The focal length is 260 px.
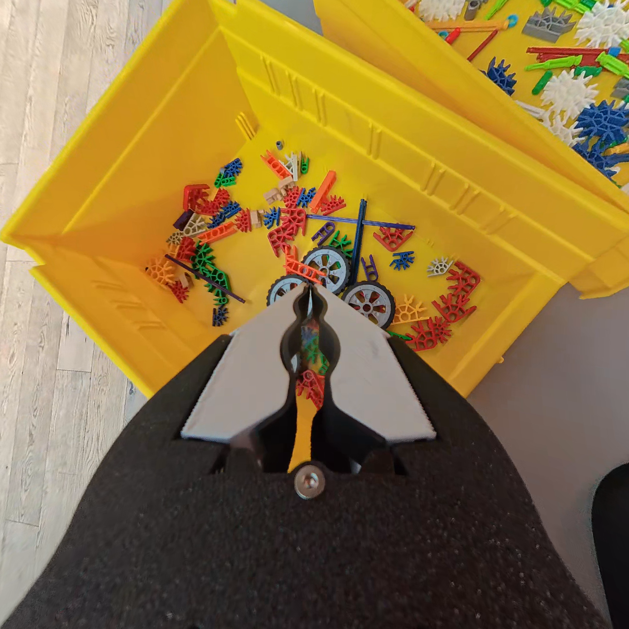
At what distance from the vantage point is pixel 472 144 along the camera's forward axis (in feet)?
0.436

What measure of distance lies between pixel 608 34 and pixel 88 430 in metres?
1.528

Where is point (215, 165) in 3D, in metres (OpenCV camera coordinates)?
(-0.094, -0.142, 0.250)

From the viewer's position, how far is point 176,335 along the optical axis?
0.205m

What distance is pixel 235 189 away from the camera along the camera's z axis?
256mm

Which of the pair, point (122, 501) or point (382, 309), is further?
point (382, 309)

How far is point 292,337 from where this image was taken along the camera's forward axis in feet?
0.326

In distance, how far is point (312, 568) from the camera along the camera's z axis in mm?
41

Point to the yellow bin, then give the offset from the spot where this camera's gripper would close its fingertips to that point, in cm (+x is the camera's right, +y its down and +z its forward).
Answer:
(142,163), offset (-13.2, -10.2, 5.0)

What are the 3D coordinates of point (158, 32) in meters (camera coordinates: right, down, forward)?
(-0.097, -0.175, 0.164)

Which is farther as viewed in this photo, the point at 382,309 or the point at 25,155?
the point at 25,155

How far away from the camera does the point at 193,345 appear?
8.26 inches

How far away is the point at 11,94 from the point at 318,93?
1.969 metres

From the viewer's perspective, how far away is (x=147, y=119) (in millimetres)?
188

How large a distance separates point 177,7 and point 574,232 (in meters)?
0.264

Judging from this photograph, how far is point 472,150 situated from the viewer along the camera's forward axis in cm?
13.6

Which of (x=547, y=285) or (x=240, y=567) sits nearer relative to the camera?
(x=240, y=567)

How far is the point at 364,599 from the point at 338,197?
0.247 meters
